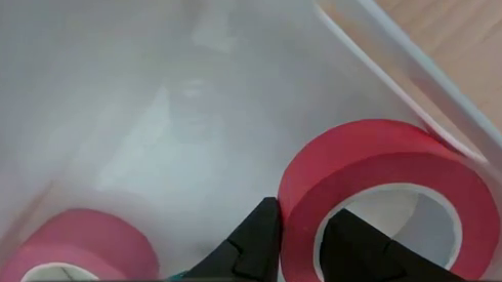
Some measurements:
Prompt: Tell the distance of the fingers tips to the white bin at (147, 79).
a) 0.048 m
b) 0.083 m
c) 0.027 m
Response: b

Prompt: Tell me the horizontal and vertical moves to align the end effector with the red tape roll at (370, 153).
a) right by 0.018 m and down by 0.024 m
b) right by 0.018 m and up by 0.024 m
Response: b

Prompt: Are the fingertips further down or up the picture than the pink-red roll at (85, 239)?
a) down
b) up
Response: b

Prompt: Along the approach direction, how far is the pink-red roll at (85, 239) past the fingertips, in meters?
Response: 0.028 m.

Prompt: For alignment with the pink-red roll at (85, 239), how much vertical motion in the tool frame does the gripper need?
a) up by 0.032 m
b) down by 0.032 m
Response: b

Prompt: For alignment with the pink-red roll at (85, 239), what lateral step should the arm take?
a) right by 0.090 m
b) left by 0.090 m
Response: b

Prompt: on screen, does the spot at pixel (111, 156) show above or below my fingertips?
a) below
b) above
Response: b

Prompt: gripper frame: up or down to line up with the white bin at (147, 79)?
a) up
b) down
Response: a

